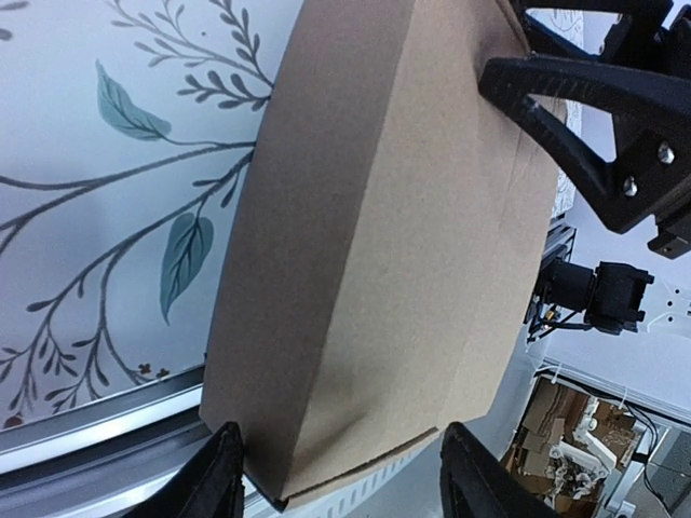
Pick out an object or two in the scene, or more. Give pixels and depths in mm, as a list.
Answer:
- clutter (572, 437): 981 mm

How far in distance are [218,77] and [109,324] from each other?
0.258 feet

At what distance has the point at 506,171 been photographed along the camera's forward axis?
0.448ft

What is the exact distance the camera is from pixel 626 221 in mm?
110

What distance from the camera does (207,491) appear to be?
6.5 cm

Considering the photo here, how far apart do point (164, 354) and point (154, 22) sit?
99mm

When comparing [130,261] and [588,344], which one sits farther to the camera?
[588,344]

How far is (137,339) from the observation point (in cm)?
9.7

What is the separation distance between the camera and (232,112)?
10.3 cm

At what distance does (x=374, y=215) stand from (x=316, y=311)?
0.03 meters

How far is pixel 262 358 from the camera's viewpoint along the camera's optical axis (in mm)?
96

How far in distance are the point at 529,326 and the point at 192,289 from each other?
18.53 inches

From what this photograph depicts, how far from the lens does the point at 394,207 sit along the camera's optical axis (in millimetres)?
92

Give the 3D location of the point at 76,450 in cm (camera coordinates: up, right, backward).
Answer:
(-6.7, -9.0, -8.9)

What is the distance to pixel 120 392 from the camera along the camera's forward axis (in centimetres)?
9.5

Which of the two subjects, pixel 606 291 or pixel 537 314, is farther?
pixel 537 314

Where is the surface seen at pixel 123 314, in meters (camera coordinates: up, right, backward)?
(-0.018, -0.063, -0.092)
